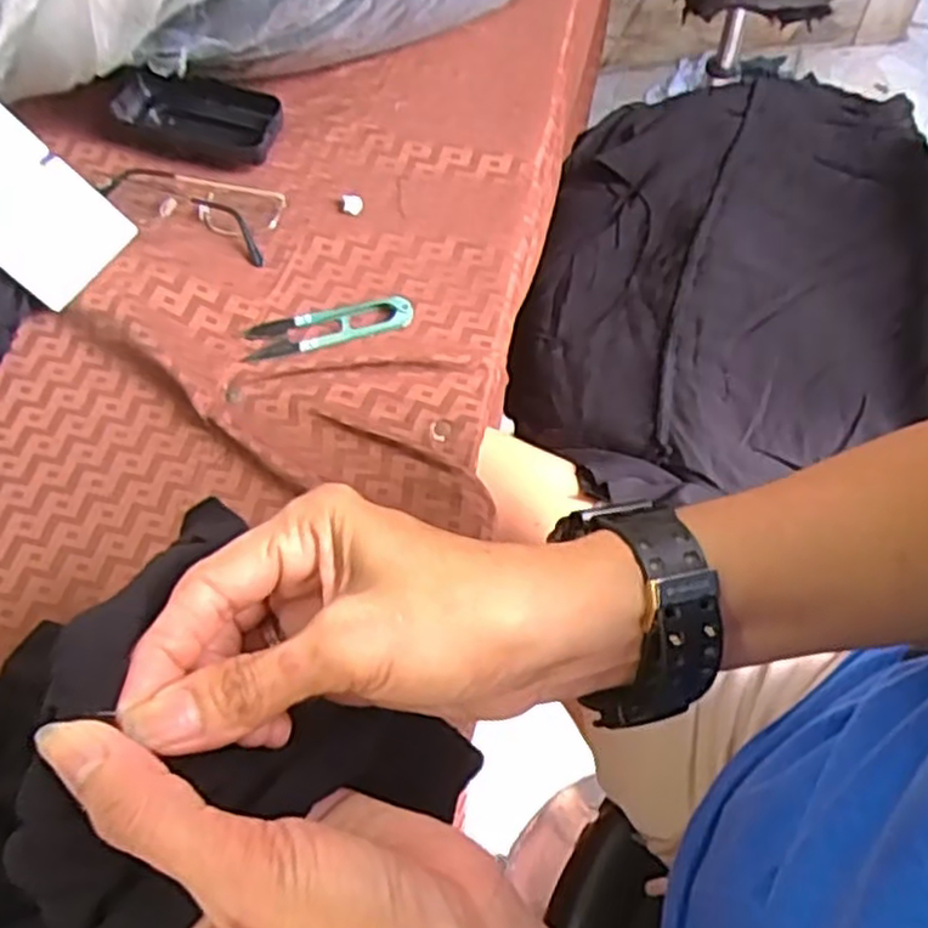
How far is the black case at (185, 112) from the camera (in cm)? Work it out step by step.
Edges: (113, 97), (276, 137)
Real size ~ 11.2 cm
Apparent size = sqrt((276 - 113)**2 + (137 - 97)**2) = 168 px
Focal length ~ 850 px
Depth = focal length * real size / apparent size = 850 * 11.2 / 168 = 56.7 cm
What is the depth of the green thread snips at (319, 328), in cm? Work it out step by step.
Edges: (248, 354), (415, 316)
Real size ~ 10.1 cm
Apparent size = sqrt((415 - 248)**2 + (354 - 316)**2) = 171 px
Depth = focal length * real size / apparent size = 850 * 10.1 / 171 = 50.2 cm
